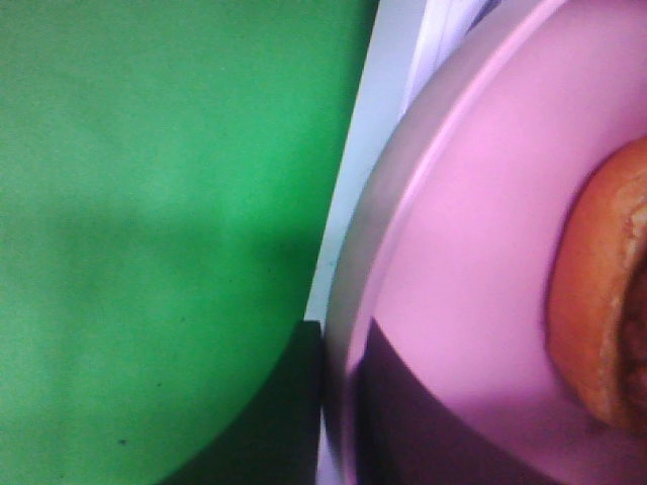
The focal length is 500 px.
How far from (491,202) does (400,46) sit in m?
0.060

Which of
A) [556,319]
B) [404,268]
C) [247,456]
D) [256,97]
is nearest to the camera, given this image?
[247,456]

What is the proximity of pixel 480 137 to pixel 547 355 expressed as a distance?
0.255ft

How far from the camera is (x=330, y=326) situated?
0.328 ft

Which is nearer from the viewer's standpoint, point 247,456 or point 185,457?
point 247,456

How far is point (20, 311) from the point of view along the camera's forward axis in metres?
0.155

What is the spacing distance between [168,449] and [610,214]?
165mm

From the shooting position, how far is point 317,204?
0.652 feet

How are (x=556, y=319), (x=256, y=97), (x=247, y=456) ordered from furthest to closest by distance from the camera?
(x=256, y=97) → (x=556, y=319) → (x=247, y=456)

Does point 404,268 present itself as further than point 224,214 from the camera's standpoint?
No

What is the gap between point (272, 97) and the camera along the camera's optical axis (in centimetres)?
18.3

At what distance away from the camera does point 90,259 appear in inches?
6.38

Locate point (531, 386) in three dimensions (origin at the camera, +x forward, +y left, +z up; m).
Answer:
(0.150, -0.061, -0.048)

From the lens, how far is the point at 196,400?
0.187 metres

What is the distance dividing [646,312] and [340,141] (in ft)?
0.379

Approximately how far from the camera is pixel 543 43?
11.1 centimetres

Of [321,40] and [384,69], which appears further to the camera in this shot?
[321,40]

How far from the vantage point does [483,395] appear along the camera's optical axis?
0.141 m

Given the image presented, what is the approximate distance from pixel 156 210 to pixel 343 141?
0.075 meters

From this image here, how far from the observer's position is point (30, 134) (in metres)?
0.149

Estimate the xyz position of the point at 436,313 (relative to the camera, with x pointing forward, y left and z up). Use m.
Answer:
(0.128, -0.028, -0.023)

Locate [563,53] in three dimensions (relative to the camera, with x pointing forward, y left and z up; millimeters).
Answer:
(115, -54, 39)
